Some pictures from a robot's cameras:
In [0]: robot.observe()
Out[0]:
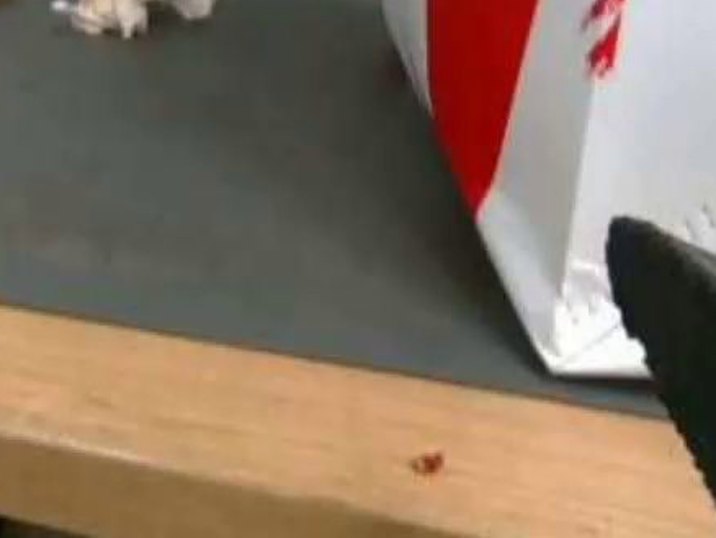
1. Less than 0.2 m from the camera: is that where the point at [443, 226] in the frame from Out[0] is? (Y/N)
N.
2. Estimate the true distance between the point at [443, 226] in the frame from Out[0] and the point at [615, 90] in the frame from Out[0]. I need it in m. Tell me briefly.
roughly 0.105 m
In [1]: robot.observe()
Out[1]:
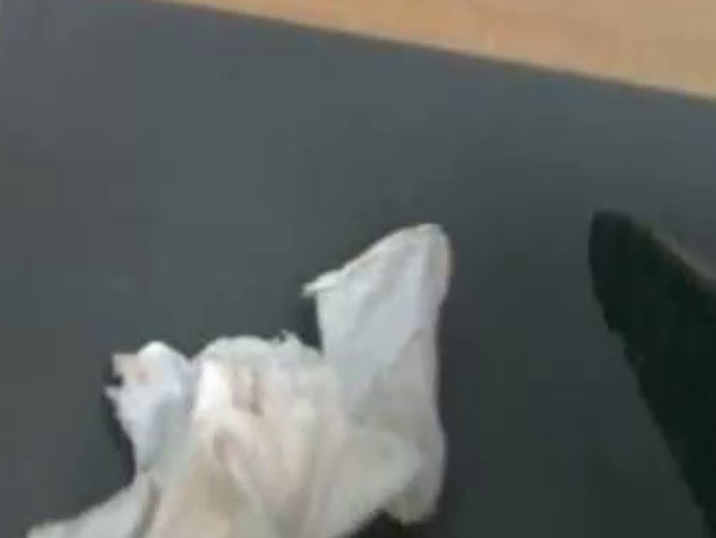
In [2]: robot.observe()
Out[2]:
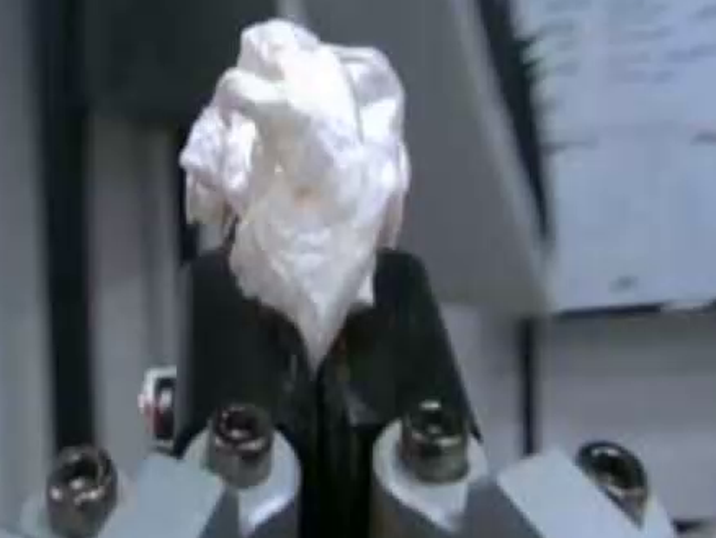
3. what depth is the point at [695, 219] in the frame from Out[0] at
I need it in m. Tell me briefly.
The depth is 0.254 m.
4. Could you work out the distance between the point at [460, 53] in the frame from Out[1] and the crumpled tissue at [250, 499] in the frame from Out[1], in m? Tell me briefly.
Estimated: 0.169 m.
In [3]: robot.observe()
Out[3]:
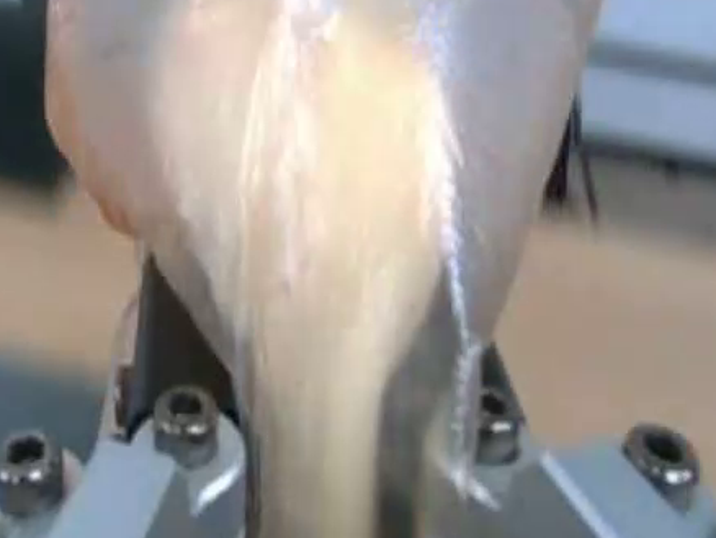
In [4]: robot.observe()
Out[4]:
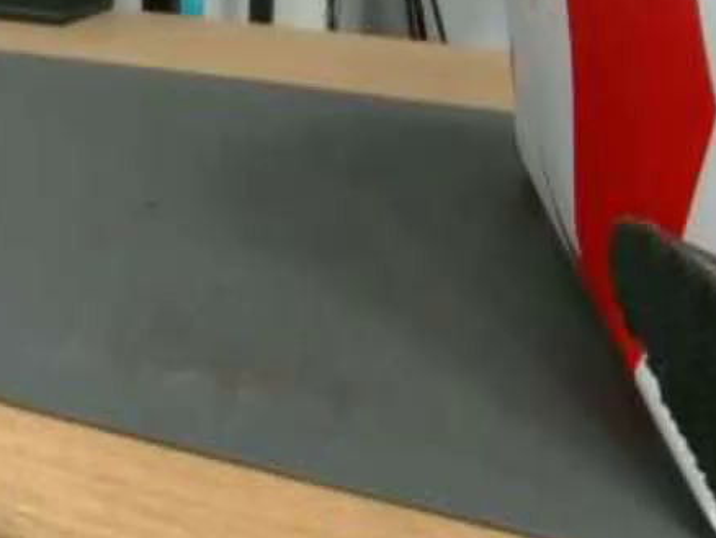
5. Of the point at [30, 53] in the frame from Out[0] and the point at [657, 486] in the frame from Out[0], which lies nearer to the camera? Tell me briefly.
Should be the point at [657, 486] in the frame from Out[0].
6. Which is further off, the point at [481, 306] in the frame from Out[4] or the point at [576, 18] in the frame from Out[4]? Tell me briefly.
Probably the point at [481, 306] in the frame from Out[4].
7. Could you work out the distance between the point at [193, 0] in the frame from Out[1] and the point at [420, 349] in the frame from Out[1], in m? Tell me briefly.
approx 0.132 m
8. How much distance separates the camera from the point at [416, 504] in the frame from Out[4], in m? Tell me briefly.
Somewhere near 0.248 m.
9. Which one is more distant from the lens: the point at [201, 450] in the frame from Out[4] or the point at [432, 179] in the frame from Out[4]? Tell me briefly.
That would be the point at [432, 179] in the frame from Out[4].
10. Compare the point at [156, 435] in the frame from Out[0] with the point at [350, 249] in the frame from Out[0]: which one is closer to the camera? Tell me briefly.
It looks like the point at [156, 435] in the frame from Out[0] is nearer.
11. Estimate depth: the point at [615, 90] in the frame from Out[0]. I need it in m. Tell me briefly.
0.239 m.
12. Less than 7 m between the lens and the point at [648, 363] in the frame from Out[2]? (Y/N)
Y.
